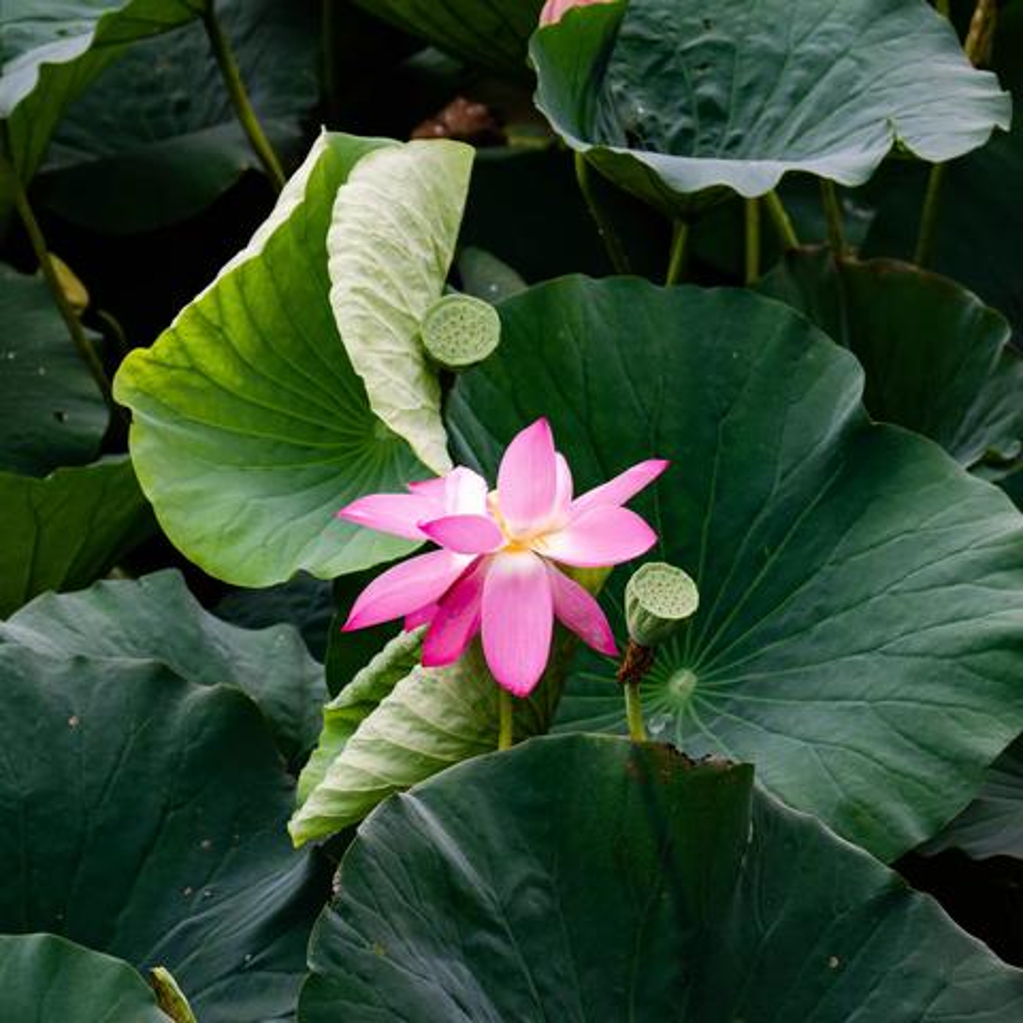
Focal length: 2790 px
[request] What is the distance between the camera and the lotus seed pod near (657, 602), in m? Roughly is fine.
[reply] I'd estimate 1.7m.
[request] The lotus flower near (504, 557) from the lotus stem near (602, 218), distance, in m? Roughly is fine.
[reply] I'd say 0.8m.
[request] Say how far the pink lotus petal near (516, 621) is from the large green lotus leaf near (265, 408). Report lengths in m. Roughly is fine.
[reply] Somewhere around 0.5m.
[request] What is the range offset of the lotus stem near (602, 218) behind the large green lotus leaf near (265, 408), in m? Roughly is fine.
[reply] Close to 0.3m.
[request] In three-dimensional space, how far apart are the green stem near (58, 286) and the lotus seed pod near (657, 602), in m? Roughly is fine.
[reply] Around 1.1m.
[request] The green stem near (58, 286) is how far from the camera, in m? Roughly is fine.
[reply] I'd say 2.6m.
[request] distance from pixel (47, 813) to pixel (184, 431), in m? Roughly is fine.
[reply] About 0.3m, straight-line.
[request] How much further away from here is pixel (906, 43) than the lotus flower near (504, 557), in m? Roughly is fine.
[reply] Pixel (906, 43) sits 0.6m further back.
